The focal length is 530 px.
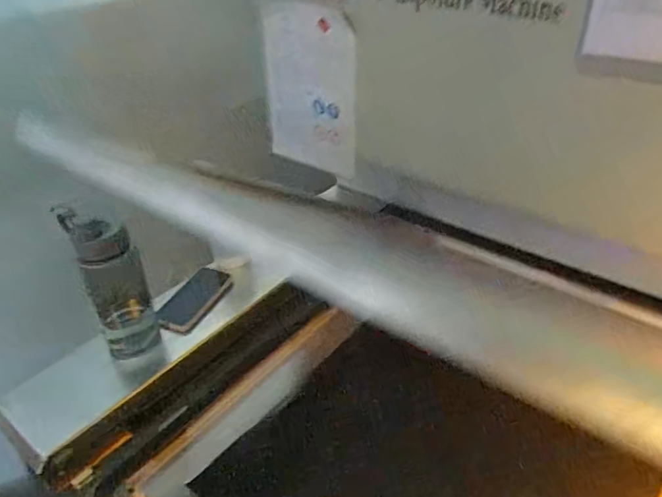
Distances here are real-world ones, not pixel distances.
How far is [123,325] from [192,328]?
0.388 feet

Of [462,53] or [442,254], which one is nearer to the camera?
[462,53]

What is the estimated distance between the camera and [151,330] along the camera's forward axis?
0.929m

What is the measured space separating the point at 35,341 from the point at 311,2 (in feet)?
2.368

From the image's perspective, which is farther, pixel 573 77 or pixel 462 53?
pixel 462 53

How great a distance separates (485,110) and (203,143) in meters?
0.590

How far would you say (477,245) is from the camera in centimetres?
101.9

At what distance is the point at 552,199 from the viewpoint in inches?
34.51

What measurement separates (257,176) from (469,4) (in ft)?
1.774

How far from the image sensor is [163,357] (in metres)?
0.918

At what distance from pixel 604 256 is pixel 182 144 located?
838 mm

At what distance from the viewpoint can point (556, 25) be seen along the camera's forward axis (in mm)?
642

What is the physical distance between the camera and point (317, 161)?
1035mm

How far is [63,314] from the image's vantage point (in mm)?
875

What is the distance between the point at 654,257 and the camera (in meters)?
0.809

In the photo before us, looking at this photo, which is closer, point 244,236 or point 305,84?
point 305,84

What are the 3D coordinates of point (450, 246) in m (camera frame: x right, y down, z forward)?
(0.231, -0.004, 1.020)

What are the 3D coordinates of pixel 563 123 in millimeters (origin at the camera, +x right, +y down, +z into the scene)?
(336, -180, 759)

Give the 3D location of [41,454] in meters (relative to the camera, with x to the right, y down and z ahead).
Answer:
(-0.428, 0.305, 0.777)

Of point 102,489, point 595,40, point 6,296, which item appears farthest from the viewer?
point 6,296

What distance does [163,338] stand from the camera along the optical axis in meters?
0.929

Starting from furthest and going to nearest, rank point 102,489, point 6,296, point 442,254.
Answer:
point 442,254 → point 6,296 → point 102,489

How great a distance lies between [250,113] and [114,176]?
0.292 meters
